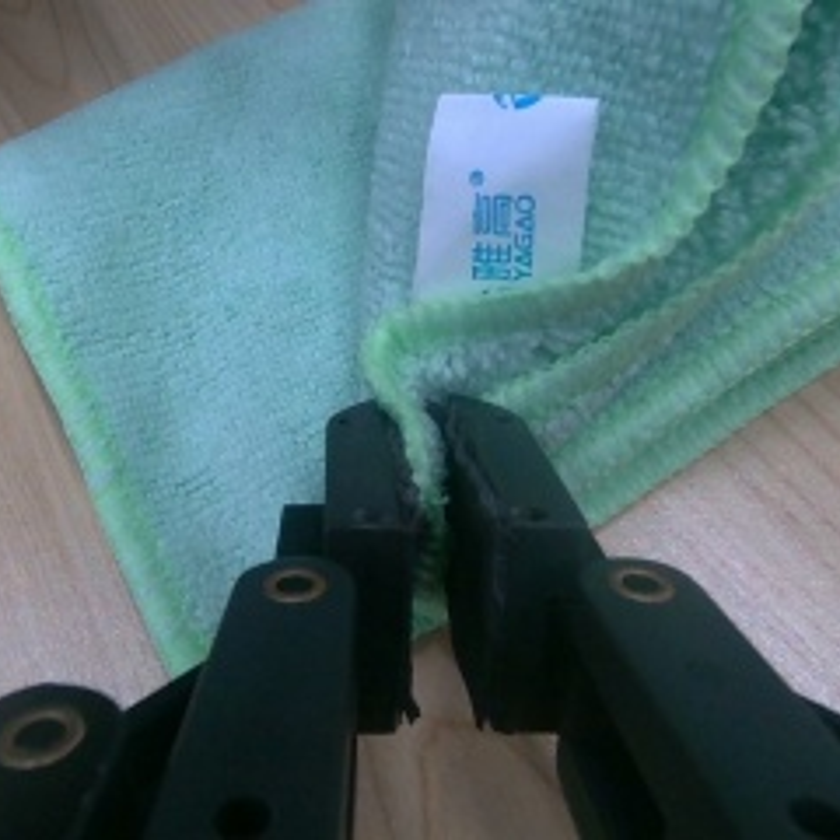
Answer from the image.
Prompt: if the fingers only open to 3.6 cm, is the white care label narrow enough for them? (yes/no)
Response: yes

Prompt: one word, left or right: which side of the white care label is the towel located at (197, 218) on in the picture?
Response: left

